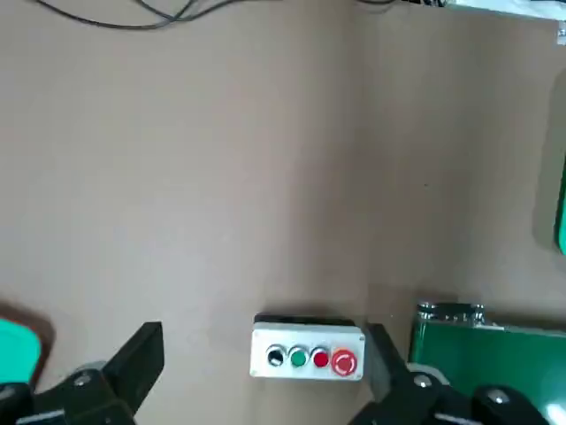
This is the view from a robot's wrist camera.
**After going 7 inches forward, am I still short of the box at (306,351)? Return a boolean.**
true

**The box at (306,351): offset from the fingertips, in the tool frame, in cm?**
right 3.5, then down 18.9, then forward 32.8

